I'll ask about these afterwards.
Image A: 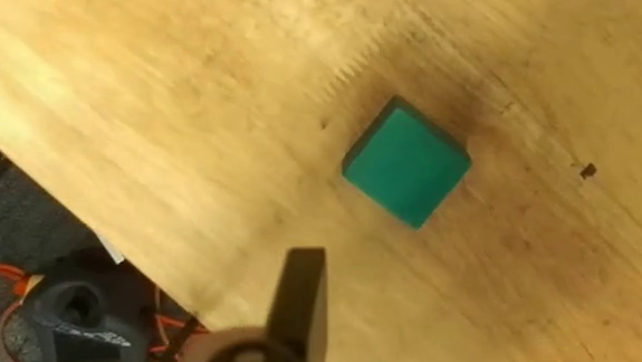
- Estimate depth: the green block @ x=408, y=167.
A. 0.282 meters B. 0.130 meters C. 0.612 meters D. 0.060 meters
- A
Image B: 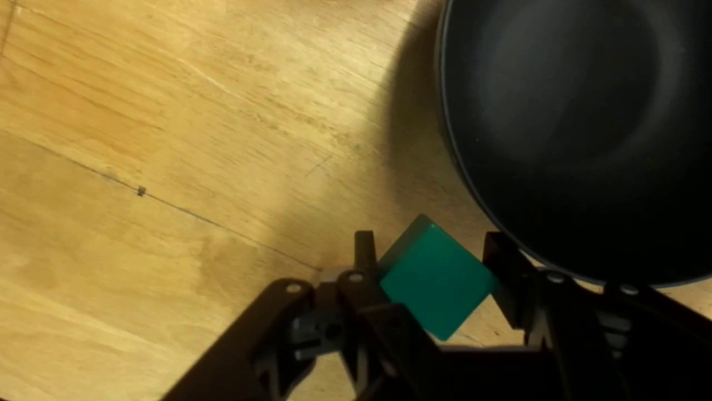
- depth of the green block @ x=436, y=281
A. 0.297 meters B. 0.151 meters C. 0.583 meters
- B
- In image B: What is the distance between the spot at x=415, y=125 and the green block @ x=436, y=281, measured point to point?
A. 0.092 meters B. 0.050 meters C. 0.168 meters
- A
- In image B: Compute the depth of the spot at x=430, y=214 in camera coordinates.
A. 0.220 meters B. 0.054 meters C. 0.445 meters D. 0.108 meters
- A
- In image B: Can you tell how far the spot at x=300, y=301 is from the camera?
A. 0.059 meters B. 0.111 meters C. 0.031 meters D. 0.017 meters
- B
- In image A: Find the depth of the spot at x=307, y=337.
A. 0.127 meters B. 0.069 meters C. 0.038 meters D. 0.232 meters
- A
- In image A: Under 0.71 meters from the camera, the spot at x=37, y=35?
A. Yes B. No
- A
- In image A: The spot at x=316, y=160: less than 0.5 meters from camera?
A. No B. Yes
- B
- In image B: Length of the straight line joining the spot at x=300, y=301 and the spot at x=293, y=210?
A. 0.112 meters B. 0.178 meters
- A
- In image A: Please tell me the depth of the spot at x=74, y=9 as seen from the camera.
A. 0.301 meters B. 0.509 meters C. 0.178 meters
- A
